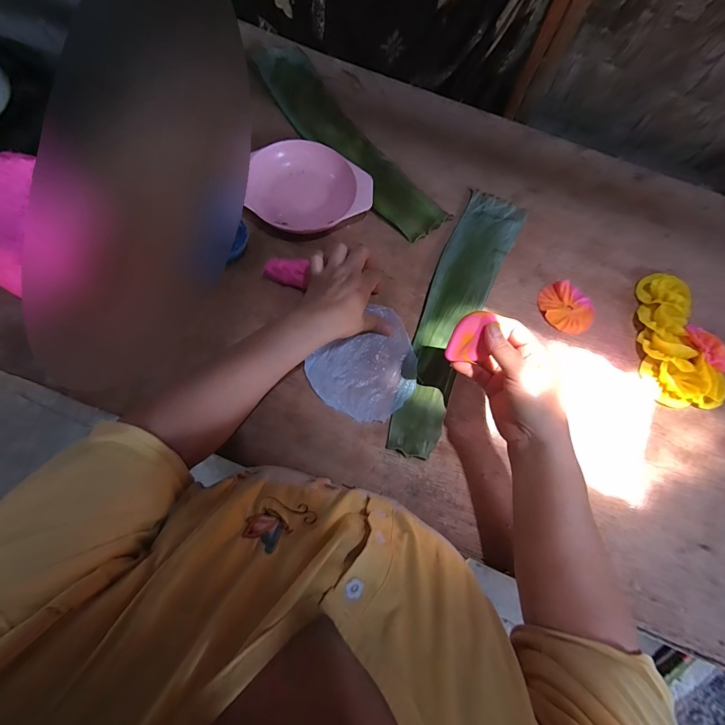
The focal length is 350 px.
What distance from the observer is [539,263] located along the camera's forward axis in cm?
49.1

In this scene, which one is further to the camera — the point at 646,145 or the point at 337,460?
the point at 646,145

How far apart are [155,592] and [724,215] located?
82.7 centimetres

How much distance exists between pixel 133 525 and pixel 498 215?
1.802ft

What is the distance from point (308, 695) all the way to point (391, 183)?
0.540 meters

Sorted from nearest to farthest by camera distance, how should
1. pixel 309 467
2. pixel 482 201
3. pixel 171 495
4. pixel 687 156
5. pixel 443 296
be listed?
pixel 171 495 → pixel 309 467 → pixel 443 296 → pixel 482 201 → pixel 687 156

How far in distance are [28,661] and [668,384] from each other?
59.8 centimetres

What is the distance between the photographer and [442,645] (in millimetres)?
216

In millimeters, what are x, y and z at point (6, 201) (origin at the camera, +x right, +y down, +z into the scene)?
(-346, -157, 348)

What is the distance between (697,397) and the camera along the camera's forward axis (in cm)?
42.5

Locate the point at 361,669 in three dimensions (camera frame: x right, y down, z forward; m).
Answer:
(0.000, 0.171, 0.195)

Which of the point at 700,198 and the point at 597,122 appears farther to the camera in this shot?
the point at 597,122

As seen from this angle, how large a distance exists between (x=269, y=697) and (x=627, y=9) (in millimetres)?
917

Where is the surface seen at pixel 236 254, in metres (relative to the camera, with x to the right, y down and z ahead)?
(-0.158, -0.137, 0.445)

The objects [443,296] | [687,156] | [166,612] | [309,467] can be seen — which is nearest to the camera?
[166,612]

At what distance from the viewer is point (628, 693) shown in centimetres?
23.1

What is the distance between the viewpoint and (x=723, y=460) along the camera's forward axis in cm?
41.6

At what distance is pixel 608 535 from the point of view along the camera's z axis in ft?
1.259

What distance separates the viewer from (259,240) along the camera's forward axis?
1.546 ft

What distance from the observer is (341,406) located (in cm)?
40.8

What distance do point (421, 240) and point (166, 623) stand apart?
471mm

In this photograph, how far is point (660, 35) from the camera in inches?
21.34

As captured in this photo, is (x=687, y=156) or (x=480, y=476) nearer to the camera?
(x=480, y=476)
